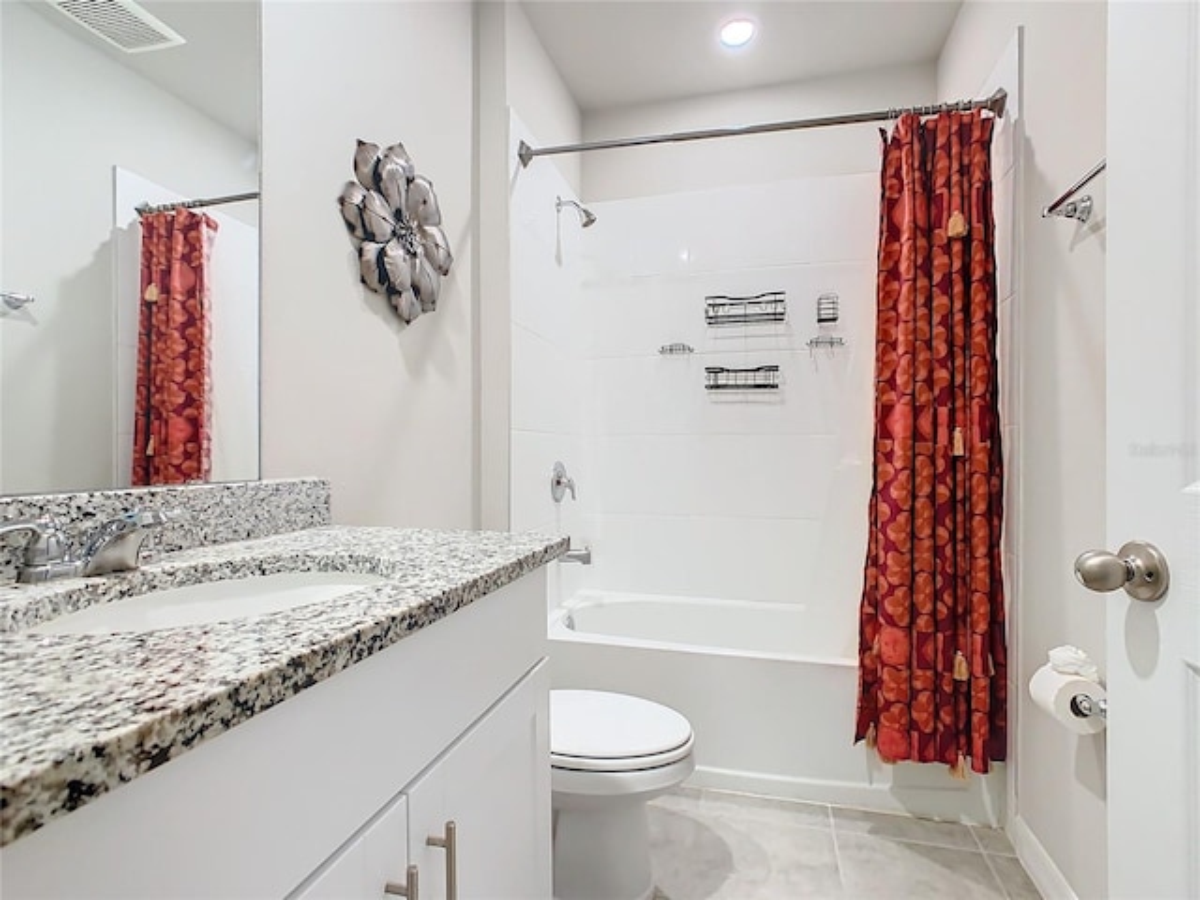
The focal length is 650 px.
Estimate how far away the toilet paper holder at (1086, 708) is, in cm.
130.2
